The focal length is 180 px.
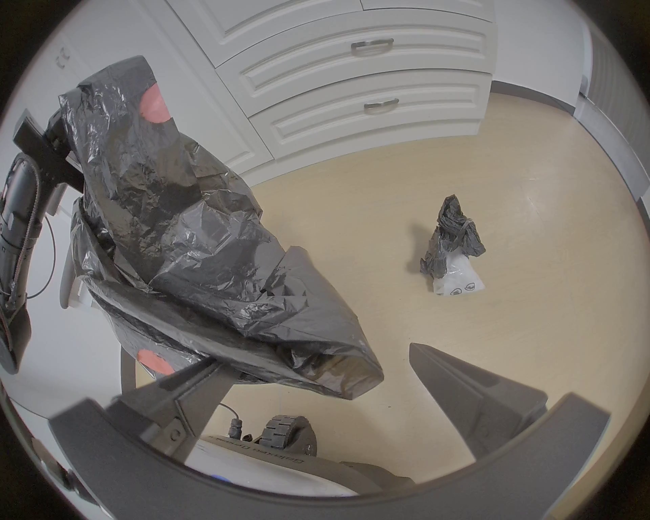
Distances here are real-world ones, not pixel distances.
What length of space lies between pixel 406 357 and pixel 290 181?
653 millimetres

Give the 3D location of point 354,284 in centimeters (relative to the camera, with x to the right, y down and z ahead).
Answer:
(6.8, 5.6, 40.4)

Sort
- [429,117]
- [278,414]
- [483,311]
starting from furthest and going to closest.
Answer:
[429,117]
[278,414]
[483,311]

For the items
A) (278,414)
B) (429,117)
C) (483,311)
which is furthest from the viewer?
(429,117)

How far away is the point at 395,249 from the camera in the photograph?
0.405 meters

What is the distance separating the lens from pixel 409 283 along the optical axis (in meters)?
0.367

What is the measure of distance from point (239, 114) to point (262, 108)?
0.254 ft

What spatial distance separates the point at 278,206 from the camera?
0.591 meters

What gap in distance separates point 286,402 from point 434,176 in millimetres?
731

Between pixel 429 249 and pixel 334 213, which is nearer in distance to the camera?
pixel 429 249

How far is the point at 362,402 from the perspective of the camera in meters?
0.299

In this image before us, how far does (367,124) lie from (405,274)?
484 millimetres

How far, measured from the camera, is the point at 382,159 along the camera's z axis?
0.532m

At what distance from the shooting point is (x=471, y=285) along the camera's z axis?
28.1 centimetres

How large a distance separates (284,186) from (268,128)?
0.711 feet

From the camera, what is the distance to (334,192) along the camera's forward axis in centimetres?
53.4

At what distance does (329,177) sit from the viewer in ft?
1.867

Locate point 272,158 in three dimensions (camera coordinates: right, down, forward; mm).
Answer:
(-192, -374, 574)

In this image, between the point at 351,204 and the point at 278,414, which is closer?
the point at 278,414

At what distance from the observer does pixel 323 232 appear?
487 millimetres

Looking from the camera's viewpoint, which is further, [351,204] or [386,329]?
[351,204]

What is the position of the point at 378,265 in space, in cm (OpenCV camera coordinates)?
(12.5, 1.1, 40.4)

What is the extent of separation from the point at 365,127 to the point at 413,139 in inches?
7.73
